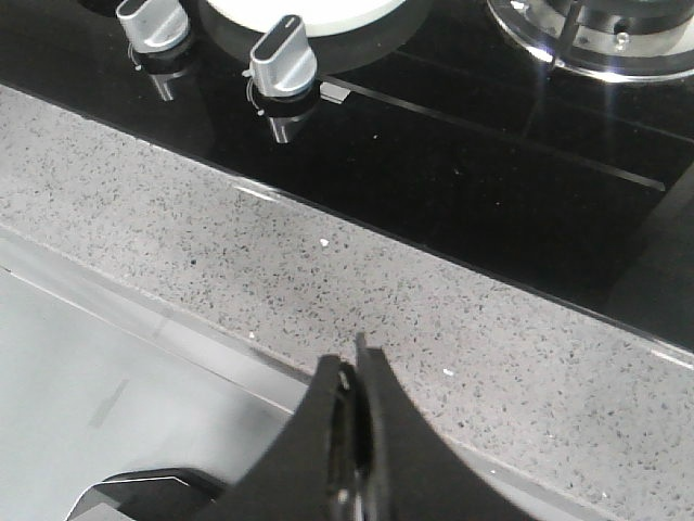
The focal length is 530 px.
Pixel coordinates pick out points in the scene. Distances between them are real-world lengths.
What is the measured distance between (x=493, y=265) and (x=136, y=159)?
224mm

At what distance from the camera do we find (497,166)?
311mm

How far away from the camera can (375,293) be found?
28.5cm

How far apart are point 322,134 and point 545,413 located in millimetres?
198

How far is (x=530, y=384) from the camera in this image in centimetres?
25.9

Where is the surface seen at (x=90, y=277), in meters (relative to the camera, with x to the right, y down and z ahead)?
(-0.144, 0.017, 0.306)

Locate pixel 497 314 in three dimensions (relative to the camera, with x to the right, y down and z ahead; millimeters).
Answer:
(79, 34, 276)

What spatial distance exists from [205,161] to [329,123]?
79 mm

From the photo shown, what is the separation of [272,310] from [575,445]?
159 millimetres

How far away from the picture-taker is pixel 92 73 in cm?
36.5

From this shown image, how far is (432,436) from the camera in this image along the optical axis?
0.262 feet

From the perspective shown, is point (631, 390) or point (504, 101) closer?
point (631, 390)

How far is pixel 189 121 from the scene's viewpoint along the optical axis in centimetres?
34.1

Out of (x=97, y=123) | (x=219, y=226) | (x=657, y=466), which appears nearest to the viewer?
(x=657, y=466)

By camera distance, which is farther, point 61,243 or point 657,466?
point 61,243

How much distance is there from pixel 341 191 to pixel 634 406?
184 mm

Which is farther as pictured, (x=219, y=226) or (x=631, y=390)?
(x=219, y=226)

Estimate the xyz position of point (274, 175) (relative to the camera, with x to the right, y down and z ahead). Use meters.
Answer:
(-0.041, -0.043, 0.318)

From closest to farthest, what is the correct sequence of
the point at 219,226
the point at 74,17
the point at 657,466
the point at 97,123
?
the point at 657,466 < the point at 219,226 < the point at 97,123 < the point at 74,17

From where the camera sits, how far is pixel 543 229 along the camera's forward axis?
291 mm

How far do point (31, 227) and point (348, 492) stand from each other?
0.981 ft

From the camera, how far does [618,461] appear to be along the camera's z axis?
242 mm

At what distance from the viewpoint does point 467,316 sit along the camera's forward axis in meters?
0.276
